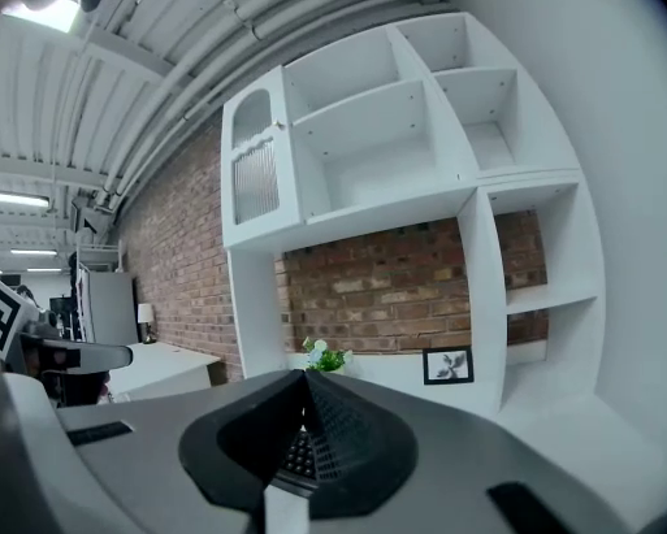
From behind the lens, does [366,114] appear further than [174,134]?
No

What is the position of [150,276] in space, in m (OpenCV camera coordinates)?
(-1.769, 0.077, 1.434)

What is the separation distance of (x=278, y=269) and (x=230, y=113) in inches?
27.51

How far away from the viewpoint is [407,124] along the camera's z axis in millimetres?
556

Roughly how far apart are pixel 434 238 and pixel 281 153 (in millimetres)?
566

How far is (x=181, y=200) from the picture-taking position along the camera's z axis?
123.1 centimetres

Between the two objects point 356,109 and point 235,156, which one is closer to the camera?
point 356,109

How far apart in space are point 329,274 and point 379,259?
20.5 cm

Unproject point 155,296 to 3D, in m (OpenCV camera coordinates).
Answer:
(-1.641, 0.272, 1.382)

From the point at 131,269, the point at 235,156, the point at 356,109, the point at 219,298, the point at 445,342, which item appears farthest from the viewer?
the point at 131,269

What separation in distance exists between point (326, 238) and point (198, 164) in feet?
4.229

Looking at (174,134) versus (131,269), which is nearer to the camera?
(174,134)

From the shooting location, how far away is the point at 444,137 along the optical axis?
43.1 centimetres

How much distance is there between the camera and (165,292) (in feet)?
4.240

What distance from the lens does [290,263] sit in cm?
85.7

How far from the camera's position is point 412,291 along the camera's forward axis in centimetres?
68.1

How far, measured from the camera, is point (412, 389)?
52.8 centimetres

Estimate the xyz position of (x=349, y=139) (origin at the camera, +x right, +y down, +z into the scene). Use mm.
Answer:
(61, -436, 612)

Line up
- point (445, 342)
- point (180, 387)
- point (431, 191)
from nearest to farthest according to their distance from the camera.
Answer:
1. point (431, 191)
2. point (445, 342)
3. point (180, 387)

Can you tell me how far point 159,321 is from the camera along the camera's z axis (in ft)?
4.427

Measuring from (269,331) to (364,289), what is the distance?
39.9cm

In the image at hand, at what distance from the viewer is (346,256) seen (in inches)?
30.26

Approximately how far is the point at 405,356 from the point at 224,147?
982 mm
